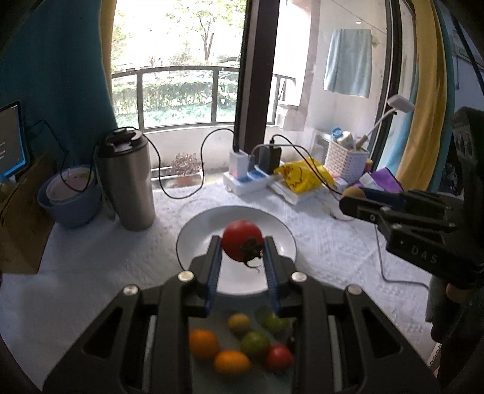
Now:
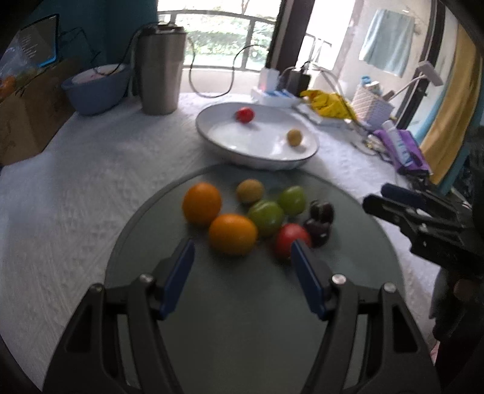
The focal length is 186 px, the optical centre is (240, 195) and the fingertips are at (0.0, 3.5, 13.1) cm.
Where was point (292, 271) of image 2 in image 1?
[283, 375]
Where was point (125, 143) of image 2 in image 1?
[117, 274]
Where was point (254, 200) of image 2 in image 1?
[244, 330]
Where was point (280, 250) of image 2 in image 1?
[270, 368]
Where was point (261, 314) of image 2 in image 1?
out of view
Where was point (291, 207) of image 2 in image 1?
[276, 327]
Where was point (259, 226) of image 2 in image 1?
[251, 355]
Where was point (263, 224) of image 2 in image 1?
[254, 352]
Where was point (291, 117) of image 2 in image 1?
[266, 213]
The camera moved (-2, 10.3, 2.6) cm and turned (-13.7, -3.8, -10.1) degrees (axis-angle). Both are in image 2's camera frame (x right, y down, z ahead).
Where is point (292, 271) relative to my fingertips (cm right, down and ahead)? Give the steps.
Match in image 1: (283, 375)
Lens distortion: too large to triangulate
Depth ≈ 14.7 cm
Right of the camera ≈ 4.5 cm
Down from the camera ≈ 6.6 cm
From the fingertips = (right, down, depth) − fingertips = (4.5, 6.6, 14.7) − (0.0, 3.5, 13.1) = (4.5, 3.1, 1.6) cm
Is that point where the fingertips would close? no
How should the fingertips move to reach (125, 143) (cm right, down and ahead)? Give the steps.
Match in image 1: (117, 274)
Lens distortion: too large to triangulate
Depth ≈ 22.1 cm
Right of the camera ≈ -16.5 cm
Down from the camera ≈ -7.5 cm
From the fingertips = (right, down, depth) − fingertips = (-16.5, -7.5, 22.1) − (0.0, 3.5, 13.1) = (-16.5, -11.0, 9.0) cm
Is that point where the fingertips would close? no
